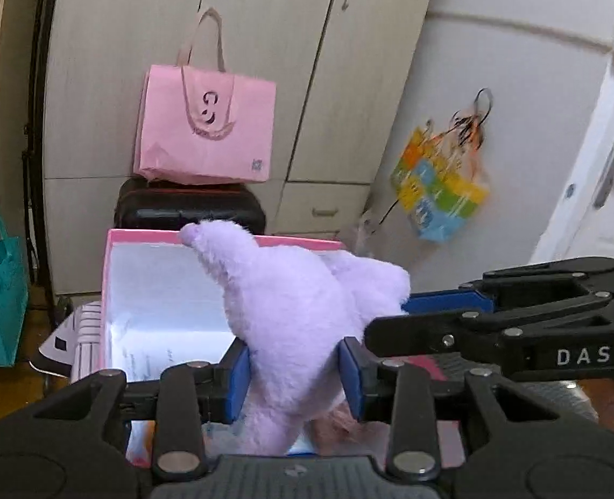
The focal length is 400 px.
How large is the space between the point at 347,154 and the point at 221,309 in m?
1.001

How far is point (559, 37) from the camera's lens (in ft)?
2.366

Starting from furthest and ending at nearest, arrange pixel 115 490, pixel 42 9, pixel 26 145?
pixel 26 145 → pixel 42 9 → pixel 115 490

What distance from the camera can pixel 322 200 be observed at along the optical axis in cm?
132.4

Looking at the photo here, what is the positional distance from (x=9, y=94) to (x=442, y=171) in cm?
121.2

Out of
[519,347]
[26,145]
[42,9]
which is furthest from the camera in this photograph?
[26,145]

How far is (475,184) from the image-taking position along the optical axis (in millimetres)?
961

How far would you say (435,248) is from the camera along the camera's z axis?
1.143 metres

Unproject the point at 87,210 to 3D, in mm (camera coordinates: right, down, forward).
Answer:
(-581, -104, 951)

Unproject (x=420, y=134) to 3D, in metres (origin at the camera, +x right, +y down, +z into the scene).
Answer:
(0.316, -0.319, 1.061)

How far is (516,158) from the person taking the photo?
2.897 feet

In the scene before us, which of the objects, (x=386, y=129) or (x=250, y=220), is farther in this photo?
(x=386, y=129)

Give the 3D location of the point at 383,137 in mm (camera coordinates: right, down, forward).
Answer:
(257, -375, 1297)

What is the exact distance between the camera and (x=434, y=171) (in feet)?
3.270

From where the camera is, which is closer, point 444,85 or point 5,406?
point 5,406

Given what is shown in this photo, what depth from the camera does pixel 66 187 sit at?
89.0cm

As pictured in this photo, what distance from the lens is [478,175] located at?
0.977 meters

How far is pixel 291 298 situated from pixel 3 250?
39.61 inches

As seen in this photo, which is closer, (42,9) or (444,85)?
(42,9)

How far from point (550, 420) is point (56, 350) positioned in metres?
0.454

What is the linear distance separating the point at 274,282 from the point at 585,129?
2.890ft

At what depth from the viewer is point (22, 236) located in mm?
1076

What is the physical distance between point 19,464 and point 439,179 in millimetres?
1030
